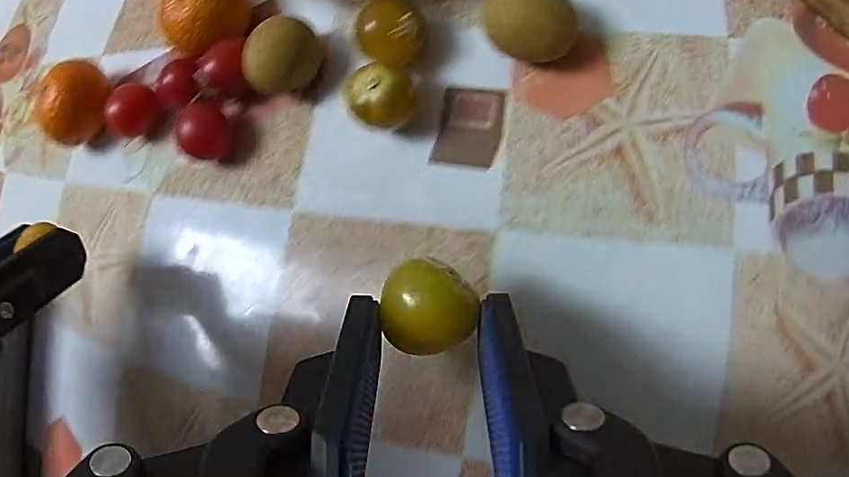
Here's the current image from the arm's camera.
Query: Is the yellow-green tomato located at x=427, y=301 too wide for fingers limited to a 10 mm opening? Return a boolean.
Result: True
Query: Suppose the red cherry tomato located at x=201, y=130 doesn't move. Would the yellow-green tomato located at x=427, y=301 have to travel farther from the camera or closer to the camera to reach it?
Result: Farther.
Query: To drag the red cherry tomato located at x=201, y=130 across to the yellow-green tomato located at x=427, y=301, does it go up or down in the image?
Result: Down.
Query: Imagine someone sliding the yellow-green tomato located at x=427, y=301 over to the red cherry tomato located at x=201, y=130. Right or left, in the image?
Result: Left.
